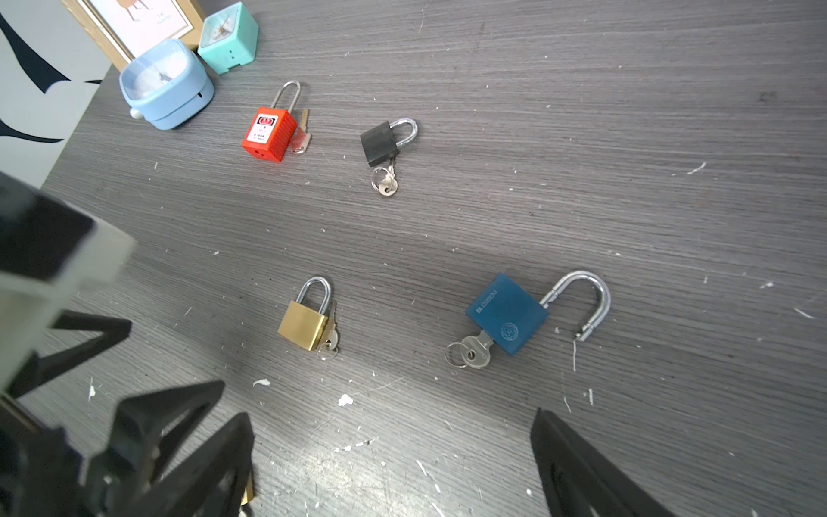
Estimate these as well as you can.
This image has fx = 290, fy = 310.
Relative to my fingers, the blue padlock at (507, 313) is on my right.
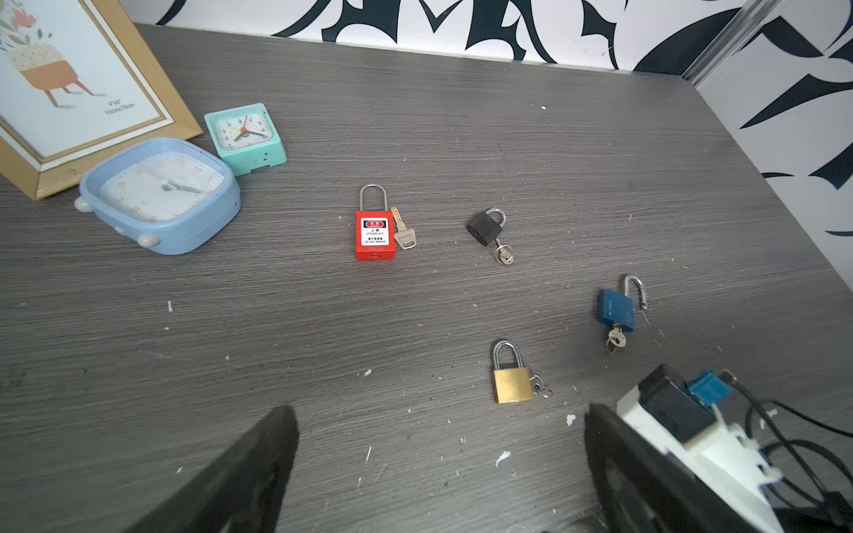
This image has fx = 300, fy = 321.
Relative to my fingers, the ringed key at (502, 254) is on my right.
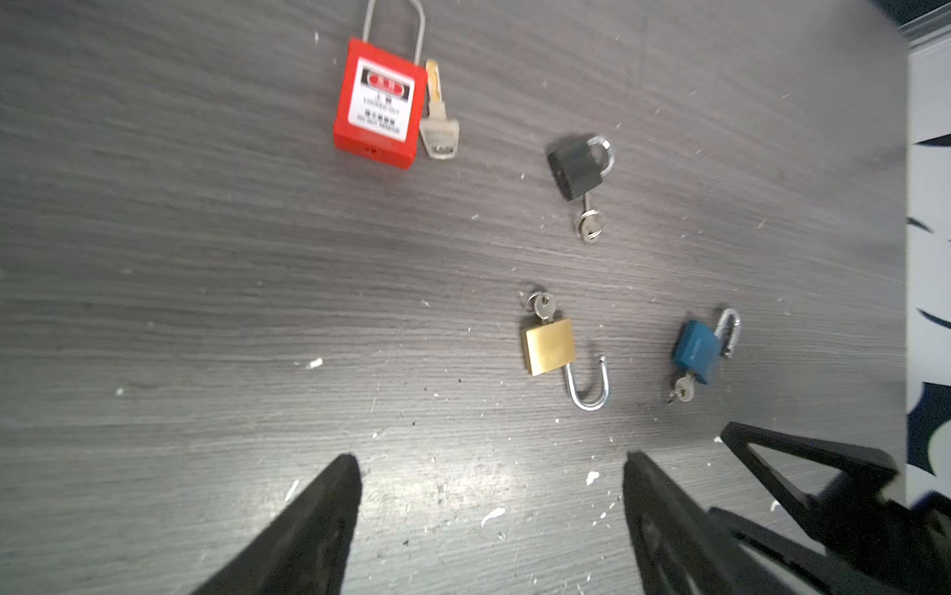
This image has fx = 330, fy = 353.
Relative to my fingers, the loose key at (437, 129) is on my left.
